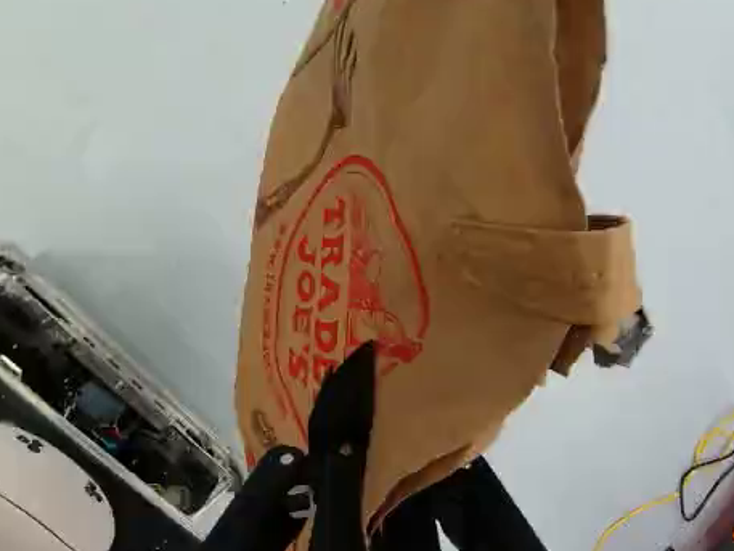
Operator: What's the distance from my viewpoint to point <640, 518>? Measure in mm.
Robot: Approximately 1177 millimeters.
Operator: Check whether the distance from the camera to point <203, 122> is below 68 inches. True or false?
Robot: True.
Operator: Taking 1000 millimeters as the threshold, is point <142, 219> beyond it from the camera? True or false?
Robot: False.
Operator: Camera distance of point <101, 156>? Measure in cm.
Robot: Approximately 67.5 centimeters.
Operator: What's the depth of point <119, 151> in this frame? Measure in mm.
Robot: Approximately 682 millimeters.
